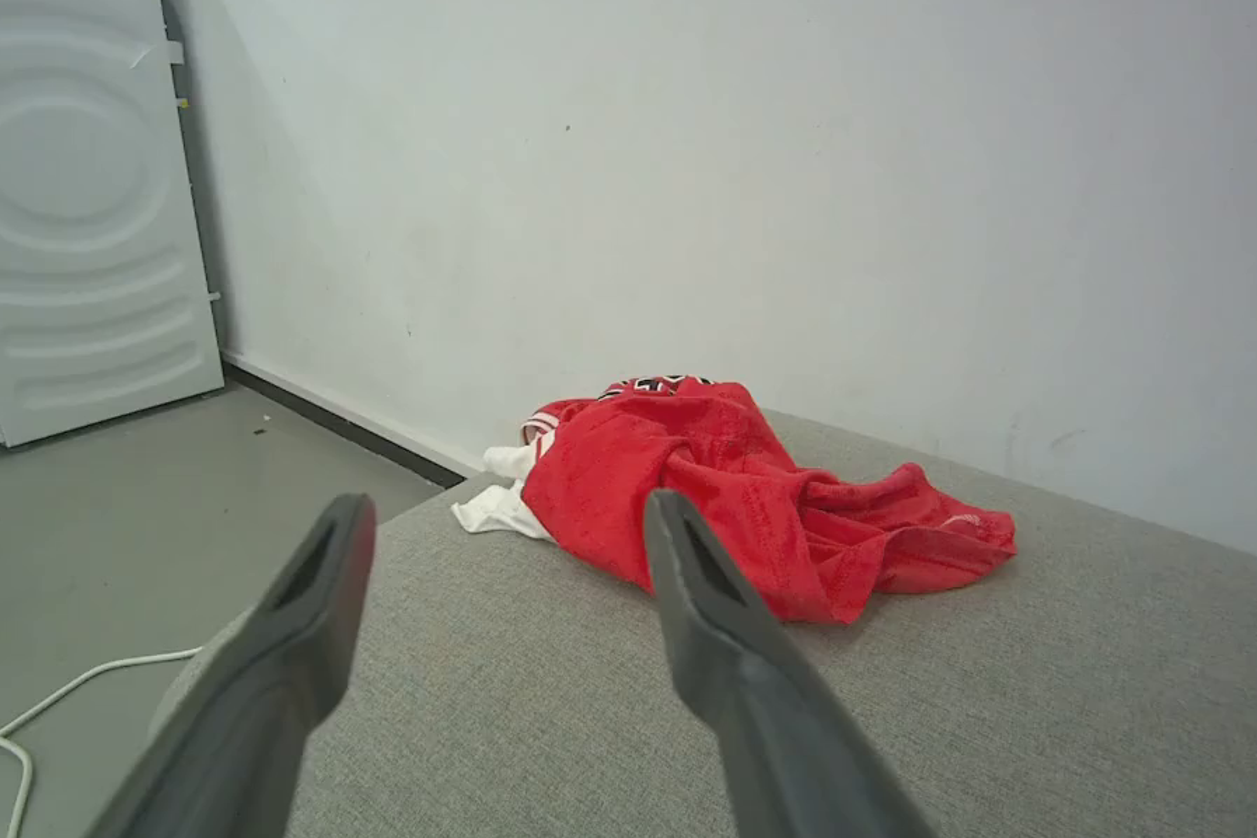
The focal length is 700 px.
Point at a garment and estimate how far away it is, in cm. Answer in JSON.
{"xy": [796, 547], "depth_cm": 30.4}
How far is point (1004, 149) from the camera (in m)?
0.553
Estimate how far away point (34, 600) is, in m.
0.939
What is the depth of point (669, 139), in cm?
74.3
